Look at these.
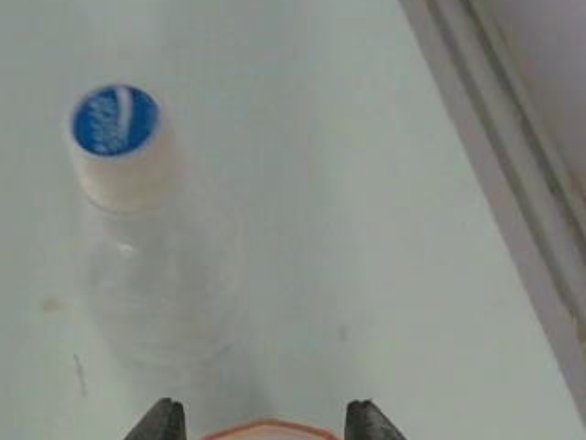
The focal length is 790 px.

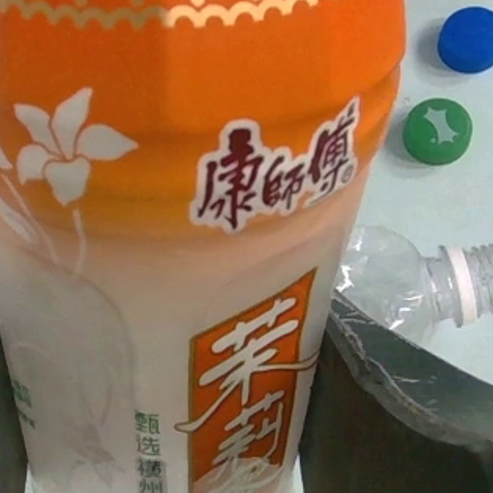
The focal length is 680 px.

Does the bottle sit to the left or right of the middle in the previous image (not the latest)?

left

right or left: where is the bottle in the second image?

left

